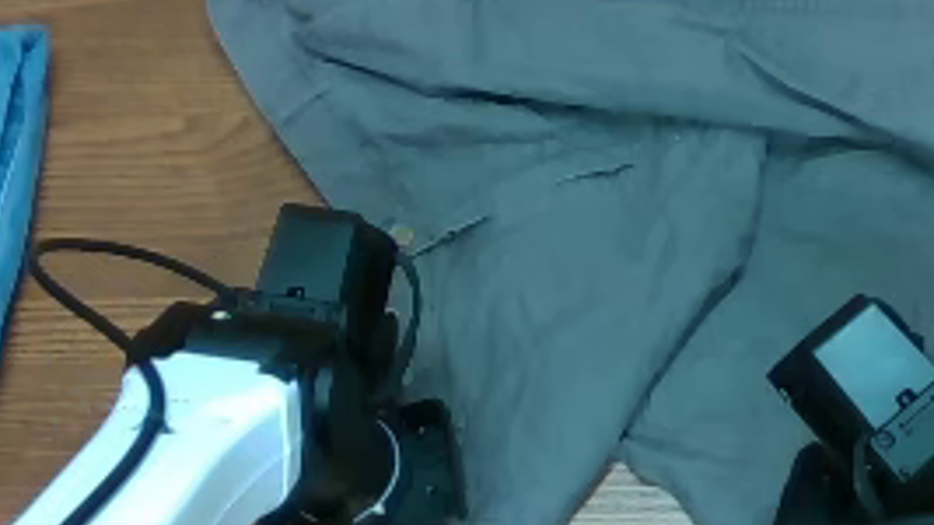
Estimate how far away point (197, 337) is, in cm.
62.6
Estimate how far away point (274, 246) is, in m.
0.716
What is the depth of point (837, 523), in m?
0.752
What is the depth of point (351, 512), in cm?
75.9
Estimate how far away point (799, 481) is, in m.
0.762
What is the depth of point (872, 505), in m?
0.710
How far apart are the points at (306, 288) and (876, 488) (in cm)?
26.9
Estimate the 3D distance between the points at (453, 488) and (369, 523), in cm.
4.4
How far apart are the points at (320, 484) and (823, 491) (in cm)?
23.5
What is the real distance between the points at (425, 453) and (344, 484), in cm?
7.5
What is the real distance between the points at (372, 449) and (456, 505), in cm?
6.1
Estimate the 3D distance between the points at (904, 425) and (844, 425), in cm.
3.1
